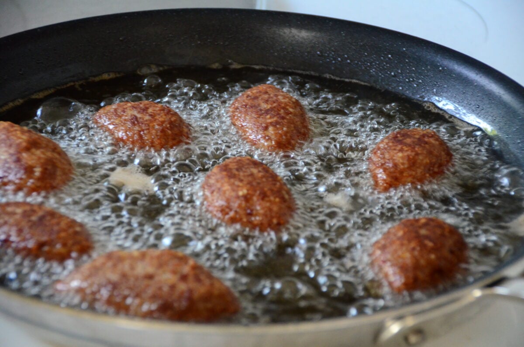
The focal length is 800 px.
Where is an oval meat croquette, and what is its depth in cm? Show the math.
Position in the image: (152, 286)
Edge pixels: (56, 282), (236, 300)
Size in the image = sqrt((236 - 56)**2 + (300 - 282)**2) = 181 px
Real size ~ 8.0 cm
Depth = focal length * real size / size in the image = 800 * 8.0 / 181 = 35.4 cm
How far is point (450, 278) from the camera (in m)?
0.389
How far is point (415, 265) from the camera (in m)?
0.383
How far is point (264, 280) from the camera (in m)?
0.395
